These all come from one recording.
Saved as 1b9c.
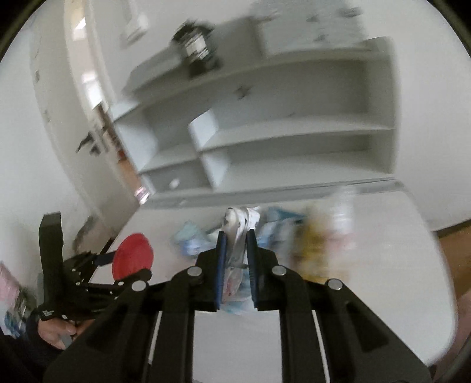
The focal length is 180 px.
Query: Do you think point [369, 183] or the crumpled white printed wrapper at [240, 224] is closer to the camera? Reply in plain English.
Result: The crumpled white printed wrapper at [240, 224], by the look of it.
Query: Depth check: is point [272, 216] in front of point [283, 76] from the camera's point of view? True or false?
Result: true
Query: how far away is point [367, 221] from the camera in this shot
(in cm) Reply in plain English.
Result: Point [367, 221] sits about 27.5 centimeters away.
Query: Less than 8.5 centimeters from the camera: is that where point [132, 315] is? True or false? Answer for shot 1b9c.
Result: true
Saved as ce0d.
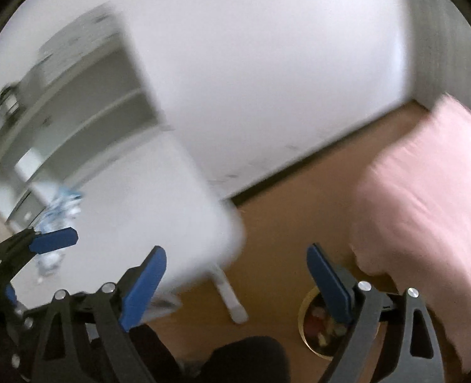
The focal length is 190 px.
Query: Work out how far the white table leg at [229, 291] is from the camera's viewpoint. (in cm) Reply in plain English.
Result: Close to 72.5 centimeters.
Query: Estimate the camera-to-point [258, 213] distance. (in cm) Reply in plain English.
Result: About 99.8 centimeters from the camera.
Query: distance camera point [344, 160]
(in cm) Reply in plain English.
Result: 109.3 centimeters.
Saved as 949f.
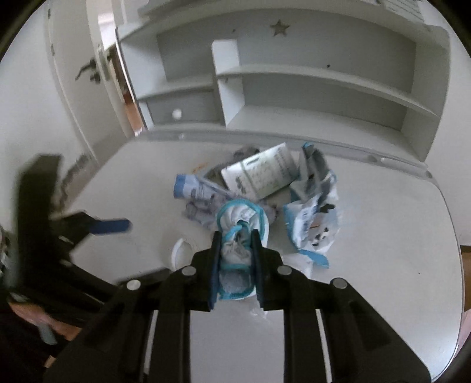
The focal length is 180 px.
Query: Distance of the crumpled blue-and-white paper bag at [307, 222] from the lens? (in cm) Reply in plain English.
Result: It's 15.3 centimeters away.
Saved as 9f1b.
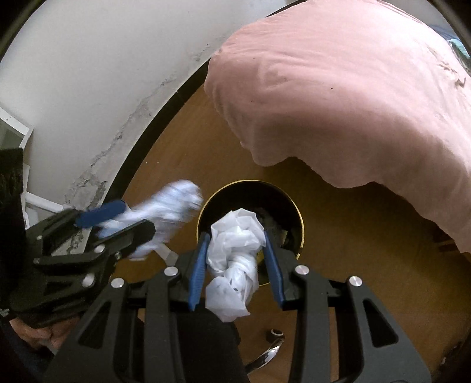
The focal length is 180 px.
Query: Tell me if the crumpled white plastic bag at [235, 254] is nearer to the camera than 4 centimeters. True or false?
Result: false
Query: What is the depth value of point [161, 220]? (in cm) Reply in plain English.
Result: Close to 17.0 centimeters.
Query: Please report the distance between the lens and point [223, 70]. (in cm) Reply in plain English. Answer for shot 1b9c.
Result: Close to 29.8 centimeters.
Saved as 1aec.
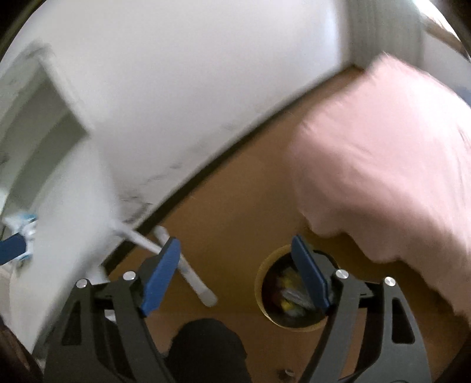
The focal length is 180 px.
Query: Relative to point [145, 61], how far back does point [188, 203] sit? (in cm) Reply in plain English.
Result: 47.9 centimeters, approximately.
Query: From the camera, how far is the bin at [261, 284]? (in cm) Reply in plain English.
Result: 43.6 centimeters, roughly.
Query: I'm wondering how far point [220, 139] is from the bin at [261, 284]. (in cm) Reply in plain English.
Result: I'd say 78.6 centimeters.
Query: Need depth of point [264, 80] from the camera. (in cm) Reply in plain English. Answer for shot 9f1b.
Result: 28.3 centimeters, roughly.
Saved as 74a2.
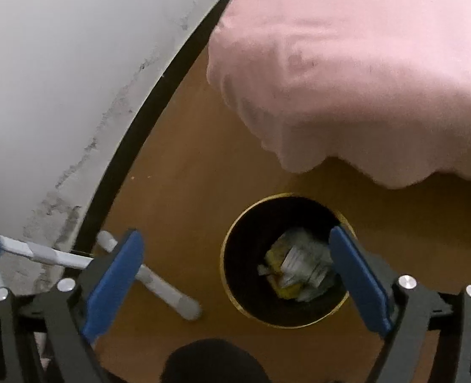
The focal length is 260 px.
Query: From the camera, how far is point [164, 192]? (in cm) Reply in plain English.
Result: The depth is 87.5 centimeters.
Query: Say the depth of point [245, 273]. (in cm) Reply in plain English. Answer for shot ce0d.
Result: The depth is 78.5 centimeters.
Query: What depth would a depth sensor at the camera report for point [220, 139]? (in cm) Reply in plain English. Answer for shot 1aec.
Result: Point [220, 139] sits about 97.9 centimeters away.
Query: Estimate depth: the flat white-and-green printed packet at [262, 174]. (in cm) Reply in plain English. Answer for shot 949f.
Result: Its depth is about 23.2 centimeters.
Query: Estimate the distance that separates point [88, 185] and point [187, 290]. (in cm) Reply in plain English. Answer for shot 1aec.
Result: It's about 66.0 centimeters.
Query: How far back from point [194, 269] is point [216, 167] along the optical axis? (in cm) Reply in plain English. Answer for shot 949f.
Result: Roughly 18.9 centimeters farther from the camera.
